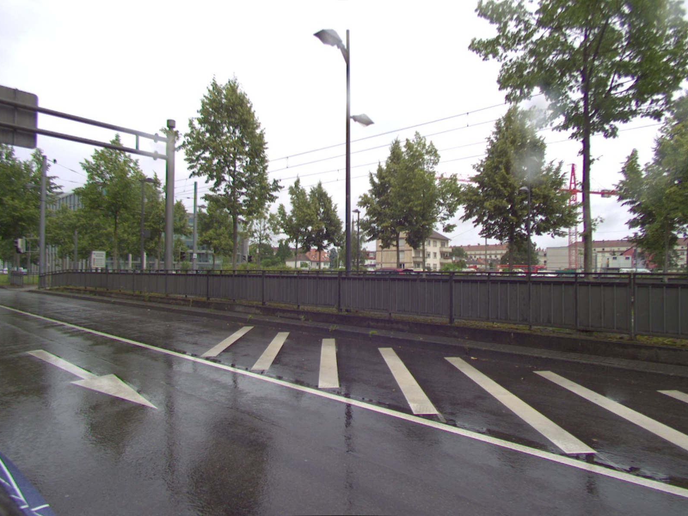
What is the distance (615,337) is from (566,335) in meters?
0.68

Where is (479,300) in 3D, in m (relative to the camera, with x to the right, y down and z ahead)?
(2.39, 0.73, 7.60)

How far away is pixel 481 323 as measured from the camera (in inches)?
297

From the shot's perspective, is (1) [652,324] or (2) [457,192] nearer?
(1) [652,324]

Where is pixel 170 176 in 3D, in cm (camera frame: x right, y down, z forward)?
(-689, -317, 1708)

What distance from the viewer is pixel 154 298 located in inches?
622

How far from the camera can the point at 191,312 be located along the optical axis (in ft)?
43.0

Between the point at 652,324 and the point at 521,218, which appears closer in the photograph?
the point at 652,324

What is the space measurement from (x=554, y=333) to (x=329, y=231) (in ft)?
119

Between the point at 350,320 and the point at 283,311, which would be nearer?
the point at 350,320

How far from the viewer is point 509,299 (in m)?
7.21

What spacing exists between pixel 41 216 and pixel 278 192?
79.5 ft

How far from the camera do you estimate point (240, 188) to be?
1497cm

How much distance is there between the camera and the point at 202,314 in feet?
41.3

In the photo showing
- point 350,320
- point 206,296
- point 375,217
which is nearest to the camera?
point 350,320

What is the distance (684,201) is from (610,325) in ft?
40.4

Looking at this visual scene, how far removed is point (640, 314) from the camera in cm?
598

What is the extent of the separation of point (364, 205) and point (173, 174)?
19271mm

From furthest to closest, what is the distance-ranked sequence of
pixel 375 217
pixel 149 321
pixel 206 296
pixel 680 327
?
pixel 375 217, pixel 149 321, pixel 206 296, pixel 680 327

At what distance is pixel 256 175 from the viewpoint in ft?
48.2

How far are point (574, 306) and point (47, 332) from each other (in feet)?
36.6

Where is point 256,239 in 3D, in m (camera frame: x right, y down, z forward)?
(-10.26, -2.15, 50.27)

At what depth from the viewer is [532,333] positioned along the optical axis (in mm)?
6985
